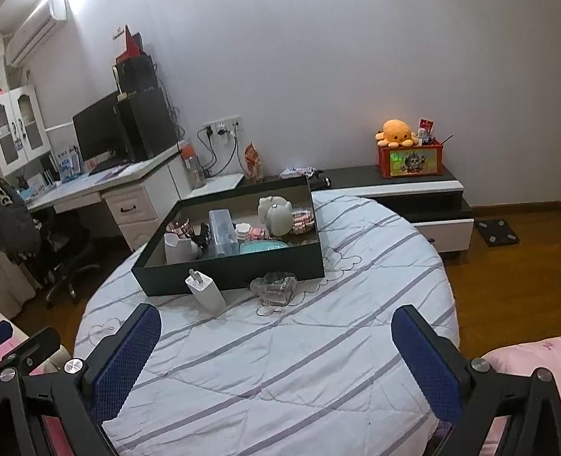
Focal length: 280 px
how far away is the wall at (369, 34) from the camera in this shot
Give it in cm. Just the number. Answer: 112.0
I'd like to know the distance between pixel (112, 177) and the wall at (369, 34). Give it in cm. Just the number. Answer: 152.7
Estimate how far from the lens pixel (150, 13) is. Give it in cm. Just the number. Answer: 116.6
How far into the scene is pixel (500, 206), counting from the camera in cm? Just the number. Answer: 143.0
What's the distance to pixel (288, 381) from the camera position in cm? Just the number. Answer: 23.8
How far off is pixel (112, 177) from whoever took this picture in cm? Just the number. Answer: 122.8
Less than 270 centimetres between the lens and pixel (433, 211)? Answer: Yes.
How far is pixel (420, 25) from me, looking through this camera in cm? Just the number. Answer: 102.6
